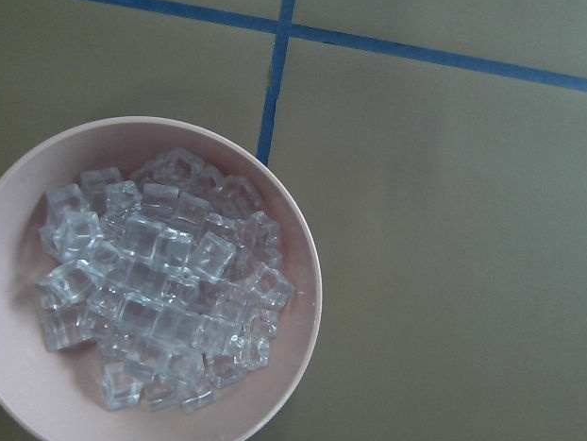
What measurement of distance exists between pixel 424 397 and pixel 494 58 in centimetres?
27.6

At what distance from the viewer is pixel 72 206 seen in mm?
280

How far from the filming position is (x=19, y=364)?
266 millimetres

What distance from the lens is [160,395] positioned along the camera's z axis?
0.294m

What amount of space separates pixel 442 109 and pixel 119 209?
251mm

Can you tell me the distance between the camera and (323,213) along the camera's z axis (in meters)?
0.343

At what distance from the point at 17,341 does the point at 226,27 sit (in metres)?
0.261

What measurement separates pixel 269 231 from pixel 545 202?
226mm

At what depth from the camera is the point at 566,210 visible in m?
0.352

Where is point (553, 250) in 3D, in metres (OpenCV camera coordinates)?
(0.210, 0.024, 0.353)

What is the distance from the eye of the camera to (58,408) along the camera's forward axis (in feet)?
0.885

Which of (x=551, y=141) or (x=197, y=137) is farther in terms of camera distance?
(x=551, y=141)

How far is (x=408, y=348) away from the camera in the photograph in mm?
351

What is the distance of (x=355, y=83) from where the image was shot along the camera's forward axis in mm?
339

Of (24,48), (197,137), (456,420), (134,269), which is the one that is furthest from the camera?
(456,420)

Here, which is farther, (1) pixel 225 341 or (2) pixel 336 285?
(2) pixel 336 285

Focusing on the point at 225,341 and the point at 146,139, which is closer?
the point at 146,139

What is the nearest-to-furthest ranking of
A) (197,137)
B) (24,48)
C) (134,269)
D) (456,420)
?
(197,137), (134,269), (24,48), (456,420)

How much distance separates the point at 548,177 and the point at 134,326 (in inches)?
13.08

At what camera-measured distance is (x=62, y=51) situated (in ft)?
1.080

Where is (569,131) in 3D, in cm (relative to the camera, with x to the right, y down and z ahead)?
(22.1, -7.1, 34.9)

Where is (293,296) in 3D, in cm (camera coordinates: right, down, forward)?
(0.0, 5.2, 29.5)

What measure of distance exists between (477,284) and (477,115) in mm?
135
